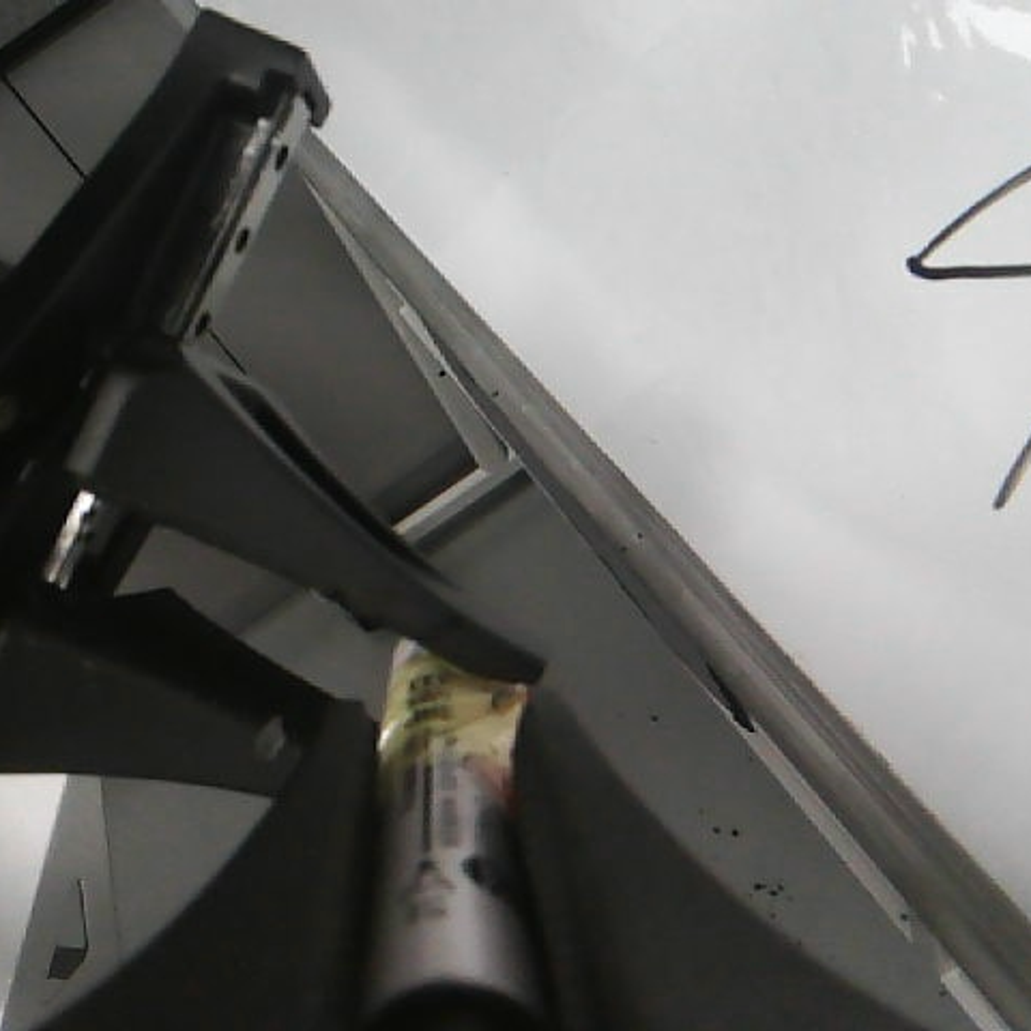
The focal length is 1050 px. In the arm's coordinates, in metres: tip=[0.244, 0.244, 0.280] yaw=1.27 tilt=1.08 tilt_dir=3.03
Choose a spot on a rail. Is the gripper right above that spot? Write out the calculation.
Rail: pixel (613, 538)
Spot straight below the gripper: (455, 778)
Offset right in the image: about -0.001 m
Offset up in the image: about 0.144 m
Image right, in the arm's axes = (cos(yaw), sin(yaw)) = (cos(1.27), sin(1.27)) = (0.296, 0.955)
Image up, in the arm's axes = (-sin(yaw), cos(yaw)) = (-0.955, 0.296)
Move = offset right * image right + offset up * image up = -0.001 * (0.296, 0.955) + 0.144 * (-0.955, 0.296) = (-0.138, 0.042) m
Target = tip + move = (0.244, 0.244) + (-0.138, 0.042) = (0.106, 0.286) m
Length of the move = sqrt((-0.138)^2 + 0.042^2) = 0.144 m
Lined up (within 0.02 m)? 0.144 >= 0.02, so no
